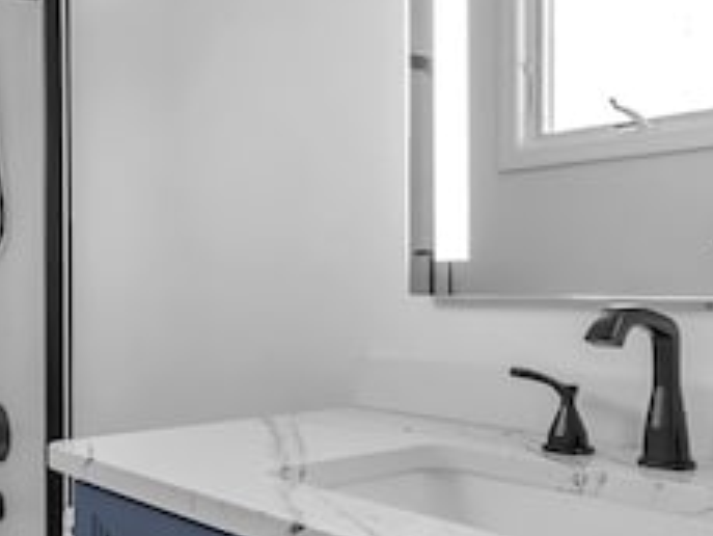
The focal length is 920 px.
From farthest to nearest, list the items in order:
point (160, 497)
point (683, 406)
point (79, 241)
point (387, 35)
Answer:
1. point (79, 241)
2. point (387, 35)
3. point (683, 406)
4. point (160, 497)

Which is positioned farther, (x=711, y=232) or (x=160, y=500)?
(x=711, y=232)

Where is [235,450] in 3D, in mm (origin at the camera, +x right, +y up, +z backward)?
(-152, -226, -1131)

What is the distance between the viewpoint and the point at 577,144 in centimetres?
141

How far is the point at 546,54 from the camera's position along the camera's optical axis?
4.75 feet

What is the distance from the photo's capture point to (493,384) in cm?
140

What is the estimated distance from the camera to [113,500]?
1.05m

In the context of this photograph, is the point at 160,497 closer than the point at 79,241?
Yes

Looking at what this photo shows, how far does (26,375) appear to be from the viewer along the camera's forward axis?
2239 millimetres

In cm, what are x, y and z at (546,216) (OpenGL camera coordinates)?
(25, 7, -141)

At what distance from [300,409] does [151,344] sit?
1.60 ft

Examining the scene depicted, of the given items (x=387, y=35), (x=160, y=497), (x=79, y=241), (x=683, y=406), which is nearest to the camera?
(x=160, y=497)

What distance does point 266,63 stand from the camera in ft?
5.77

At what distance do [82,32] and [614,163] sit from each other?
1427 mm

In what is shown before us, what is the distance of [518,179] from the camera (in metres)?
1.45

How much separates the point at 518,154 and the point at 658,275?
278 mm

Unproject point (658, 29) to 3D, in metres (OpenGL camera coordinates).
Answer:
(0.36, 0.30, -1.34)

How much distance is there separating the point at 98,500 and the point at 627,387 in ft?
2.24

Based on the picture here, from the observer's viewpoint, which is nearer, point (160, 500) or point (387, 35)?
point (160, 500)

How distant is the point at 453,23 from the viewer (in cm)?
152

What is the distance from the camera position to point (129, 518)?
102 centimetres

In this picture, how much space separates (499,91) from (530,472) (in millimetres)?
594

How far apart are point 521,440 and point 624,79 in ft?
1.62
